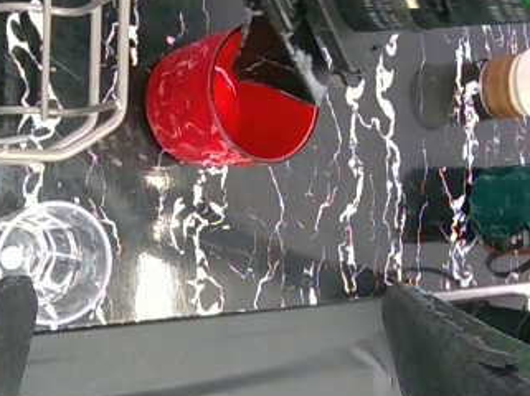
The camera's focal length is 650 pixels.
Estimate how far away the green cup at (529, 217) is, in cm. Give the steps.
Physical size ~ 8.0 cm
Edge pixels: (529, 167), (529, 248)
Size in the image = 248 - 167 = 81 px
Distance = focal length * physical size / size in the image = 650 * 8.0 / 81 = 64.2 cm
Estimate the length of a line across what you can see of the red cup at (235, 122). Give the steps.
Physical size ~ 9.8 cm
Edge pixels: (169, 55), (275, 162)
Size in the image = sqrt((275 - 169)**2 + (162 - 55)**2) = 151 px
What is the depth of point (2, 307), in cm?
12.4
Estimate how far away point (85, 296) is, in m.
0.353
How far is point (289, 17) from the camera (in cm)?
32.6
